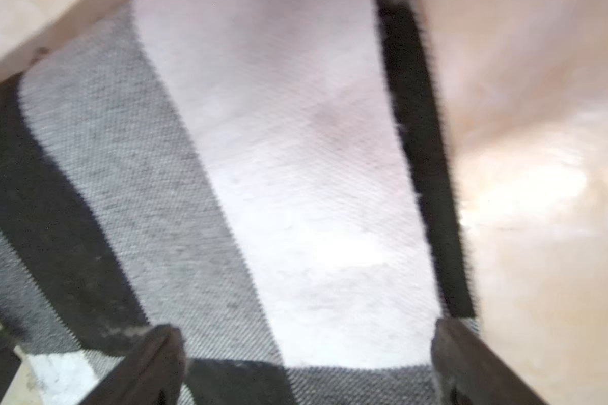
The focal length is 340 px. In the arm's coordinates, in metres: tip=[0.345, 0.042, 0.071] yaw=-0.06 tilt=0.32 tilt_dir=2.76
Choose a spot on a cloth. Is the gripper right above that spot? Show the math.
Cloth: at (200, 177)
Spot straight below the gripper: (335, 252)
Gap right in the image ≈ -0.056 m
Gap up in the image ≈ 0.025 m
Image right, in the arm's axes = (cos(yaw), sin(yaw)) = (cos(-0.06), sin(-0.06)) = (0.998, -0.060)
Image up, in the arm's axes = (-sin(yaw), cos(yaw)) = (0.060, 0.998)
Move = gap right × image right + gap up × image up = -0.056 × (0.998, -0.060) + 0.025 × (0.060, 0.998) = (-0.054, 0.028) m
New position = tip + move = (0.345, 0.042) + (-0.054, 0.028) = (0.291, 0.070) m
Distance to move = √((-0.054)² + 0.028²) = 0.061 m
Lined up (within 0.02 m)? 0.061 ≥ 0.02, so no
